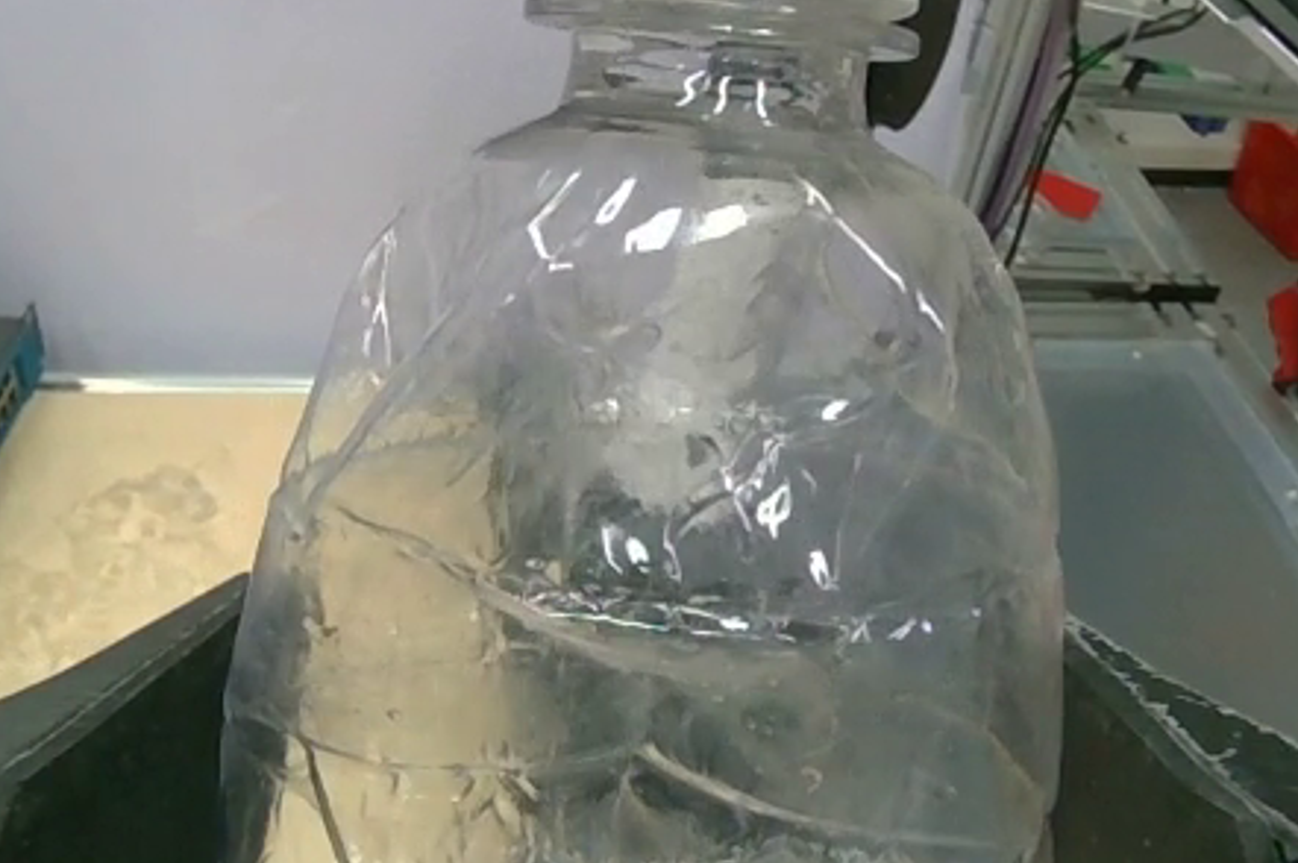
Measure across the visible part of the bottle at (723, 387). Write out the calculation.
Actual span ~ 6.0 cm
Edges: (318, 387), (1035, 387)
Apparent span = 1035 - 318 = 717 px
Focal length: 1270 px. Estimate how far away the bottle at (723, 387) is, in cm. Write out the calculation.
Depth = focal length * actual span / apparent span = 1270 * 6.0 / 717 = 10.6 cm
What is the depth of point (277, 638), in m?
0.104
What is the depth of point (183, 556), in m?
0.727
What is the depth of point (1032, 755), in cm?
10.7
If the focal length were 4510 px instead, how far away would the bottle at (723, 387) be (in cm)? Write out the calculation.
Depth = focal length * actual span / apparent span = 4510 * 6.0 / 717 = 37.7 cm
